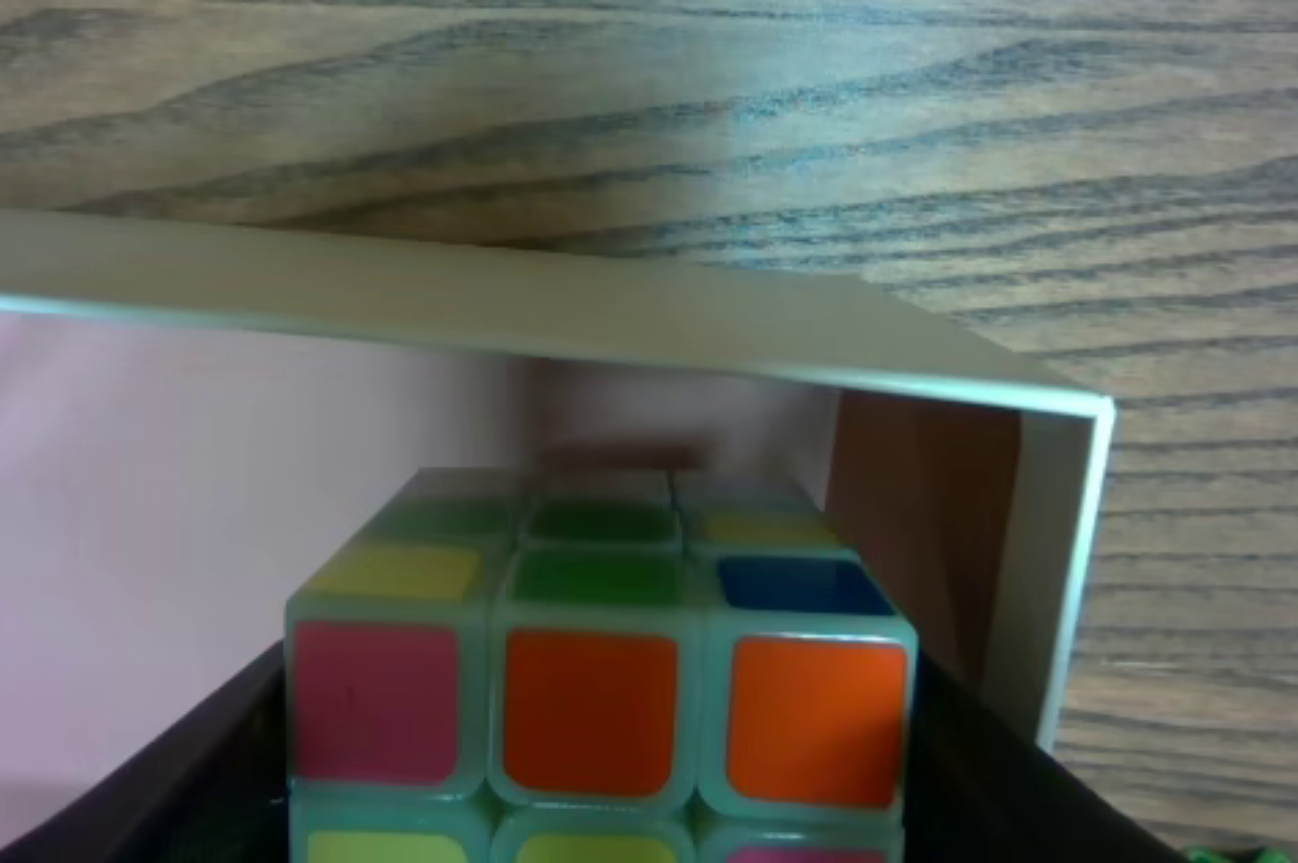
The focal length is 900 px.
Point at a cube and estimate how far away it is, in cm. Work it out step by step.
Location: (598, 633)
Edges: (492, 677), (695, 681)
Span in pixels = sqrt((695 - 492)^2 + (681 - 677)^2) = 203 px
Real span ≈ 1.8 cm
Depth = focal length * real span / span in pixels = 900 * 1.8 / 203 = 8.0 cm
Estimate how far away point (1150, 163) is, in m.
0.159
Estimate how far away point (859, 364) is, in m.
0.084
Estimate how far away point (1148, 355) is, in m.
0.166
